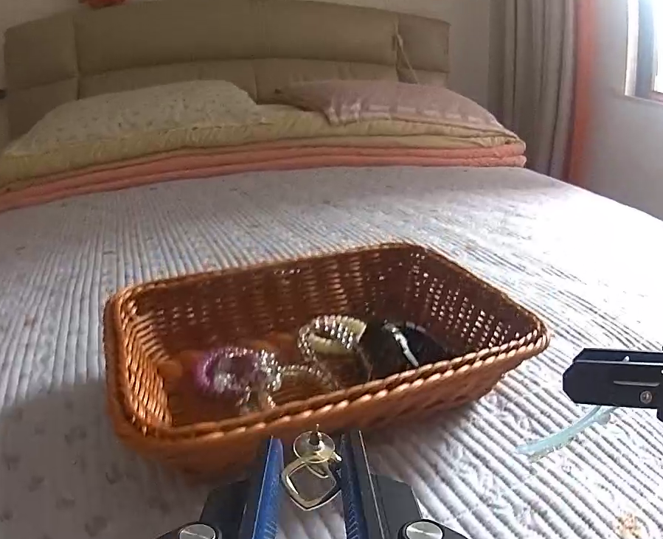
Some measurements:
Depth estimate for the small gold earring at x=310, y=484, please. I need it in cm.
12.1 cm
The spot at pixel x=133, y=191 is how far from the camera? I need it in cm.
101.1 cm
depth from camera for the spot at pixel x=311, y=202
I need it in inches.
34.1 in
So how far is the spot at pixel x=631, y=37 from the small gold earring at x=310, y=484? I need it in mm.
2290 mm
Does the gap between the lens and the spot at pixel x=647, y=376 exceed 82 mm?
yes
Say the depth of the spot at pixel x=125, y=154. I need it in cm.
105.5 cm
